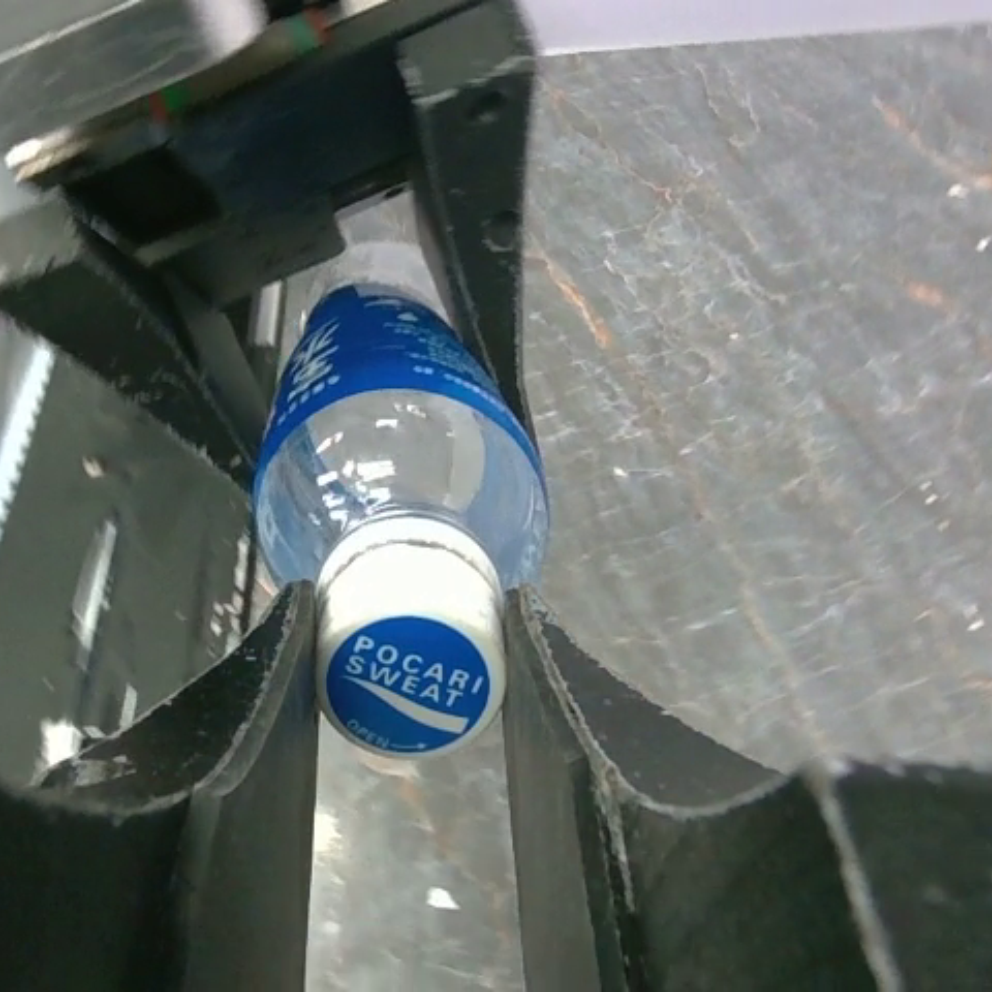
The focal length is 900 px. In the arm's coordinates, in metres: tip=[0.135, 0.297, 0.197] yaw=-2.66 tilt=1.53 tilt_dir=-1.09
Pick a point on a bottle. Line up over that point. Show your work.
Bottle: pixel (401, 515)
Spot straight below the gripper: (415, 599)
Error right in the image: about -0.002 m
Error up in the image: about 0.008 m
Image right, in the arm's axes = (cos(yaw), sin(yaw)) = (cos(-2.66), sin(-2.66)) = (-0.886, -0.463)
Image up, in the arm's axes = (-sin(yaw), cos(yaw)) = (0.463, -0.886)
Move = error right * image right + error up * image up = -0.002 * (-0.886, -0.463) + 0.008 * (0.463, -0.886) = (0.005, -0.006) m
Target = tip + move = (0.135, 0.297) + (0.005, -0.006) = (0.140, 0.291) m
Length of the move = sqrt(0.005^2 + (-0.006)^2) = 0.008 m
Lined up to begin with (within 0.02 m)? 0.008 < 0.02, so yes
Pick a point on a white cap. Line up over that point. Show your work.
White cap: pixel (408, 676)
Spot straight below the gripper: (415, 599)
Error right in the image: about 0.000 m
Error up in the image: about -0.020 m
Image right, in the arm's axes = (cos(yaw), sin(yaw)) = (cos(-2.66), sin(-2.66)) = (-0.886, -0.463)
Image up, in the arm's axes = (-sin(yaw), cos(yaw)) = (0.463, -0.886)
Move = error right * image right + error up * image up = 0.000 * (-0.886, -0.463) + (-0.020) * (0.463, -0.886) = (-0.009, 0.018) m
Target = tip + move = (0.135, 0.297) + (-0.009, 0.018) = (0.126, 0.315) m
Length of the move = sqrt((-0.009)^2 + 0.018^2) = 0.02012 m
Lined up to begin with (within 0.02 m)? 0.02012 >= 0.02, so no
